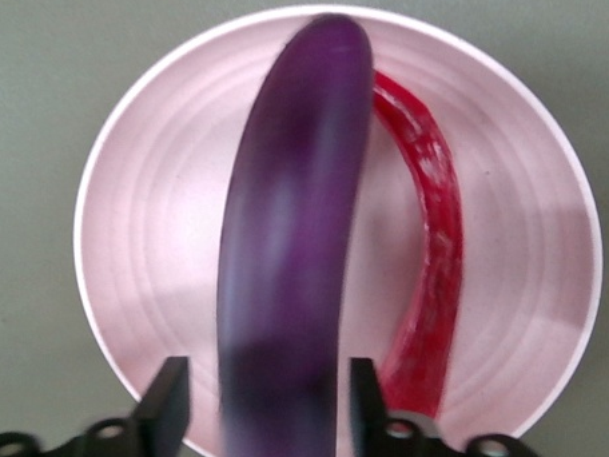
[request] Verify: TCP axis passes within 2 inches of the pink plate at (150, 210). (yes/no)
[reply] No
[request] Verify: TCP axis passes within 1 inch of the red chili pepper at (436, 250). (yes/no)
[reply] No
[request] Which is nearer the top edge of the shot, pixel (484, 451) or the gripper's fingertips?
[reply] The gripper's fingertips are closer to the top edge than pixel (484, 451).
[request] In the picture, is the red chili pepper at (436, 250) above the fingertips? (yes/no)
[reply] Yes.
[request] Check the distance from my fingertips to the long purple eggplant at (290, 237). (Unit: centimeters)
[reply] 6.1 centimeters.
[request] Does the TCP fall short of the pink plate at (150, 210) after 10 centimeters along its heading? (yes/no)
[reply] No
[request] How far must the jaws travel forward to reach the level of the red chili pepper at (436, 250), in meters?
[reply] Close to 0.042 meters.
